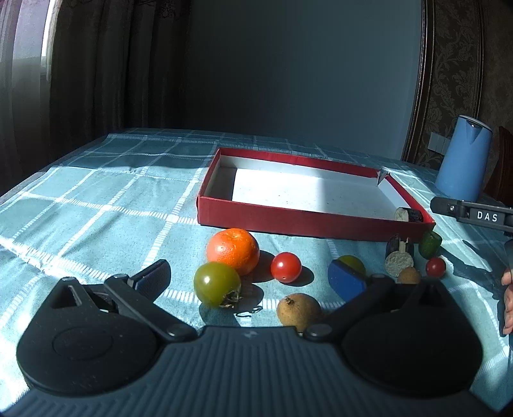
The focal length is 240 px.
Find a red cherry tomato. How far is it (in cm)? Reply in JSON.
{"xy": [286, 267], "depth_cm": 18.9}
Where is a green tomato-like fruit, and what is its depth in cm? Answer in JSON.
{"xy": [217, 284], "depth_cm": 15.3}
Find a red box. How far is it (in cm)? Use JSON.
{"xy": [288, 221], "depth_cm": 24.7}
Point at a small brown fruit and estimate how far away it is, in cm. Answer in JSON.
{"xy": [408, 276], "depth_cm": 18.4}
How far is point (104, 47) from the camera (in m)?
0.598
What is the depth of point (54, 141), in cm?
57.1
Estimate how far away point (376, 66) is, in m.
0.924
